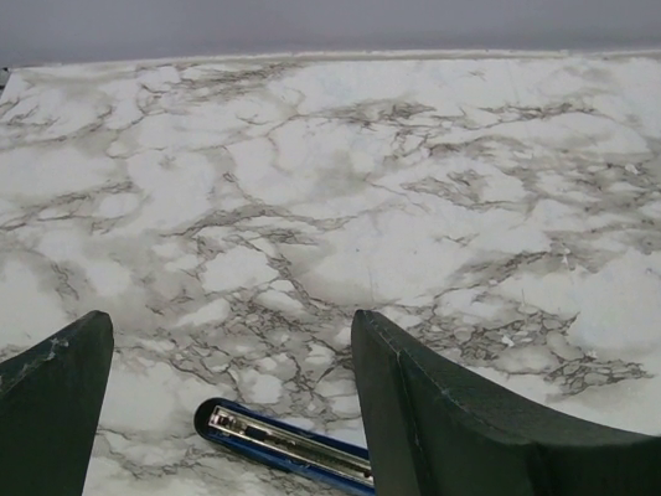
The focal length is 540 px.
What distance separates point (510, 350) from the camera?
38.8cm

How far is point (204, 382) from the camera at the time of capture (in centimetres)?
36.3

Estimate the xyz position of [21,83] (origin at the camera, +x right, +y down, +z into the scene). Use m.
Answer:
(-0.324, -0.173, 0.527)

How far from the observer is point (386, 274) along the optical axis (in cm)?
41.7

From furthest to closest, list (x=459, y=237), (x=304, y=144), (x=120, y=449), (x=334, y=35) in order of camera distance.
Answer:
1. (x=334, y=35)
2. (x=304, y=144)
3. (x=459, y=237)
4. (x=120, y=449)

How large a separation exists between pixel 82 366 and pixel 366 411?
0.223 ft

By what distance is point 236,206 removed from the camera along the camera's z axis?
44.7cm

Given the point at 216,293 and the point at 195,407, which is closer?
the point at 195,407

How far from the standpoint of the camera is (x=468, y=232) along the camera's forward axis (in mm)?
442

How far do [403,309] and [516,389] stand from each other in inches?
3.56

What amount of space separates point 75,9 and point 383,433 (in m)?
0.55

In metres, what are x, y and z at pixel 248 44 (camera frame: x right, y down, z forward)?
(-0.086, -0.212, 0.554)

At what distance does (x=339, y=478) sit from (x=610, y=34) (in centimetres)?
50.3

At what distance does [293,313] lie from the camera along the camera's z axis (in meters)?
0.40

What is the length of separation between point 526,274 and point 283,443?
0.734 ft

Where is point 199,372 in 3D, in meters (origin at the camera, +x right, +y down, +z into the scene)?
(-0.092, 0.087, 0.367)

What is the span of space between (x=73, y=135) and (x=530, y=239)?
0.41 m

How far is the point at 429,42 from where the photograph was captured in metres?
0.56

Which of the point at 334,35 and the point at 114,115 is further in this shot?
the point at 334,35

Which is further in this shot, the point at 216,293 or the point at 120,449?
the point at 216,293

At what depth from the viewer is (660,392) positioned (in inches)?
14.85

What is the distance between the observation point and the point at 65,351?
10.3cm

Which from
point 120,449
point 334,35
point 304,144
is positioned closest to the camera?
point 120,449
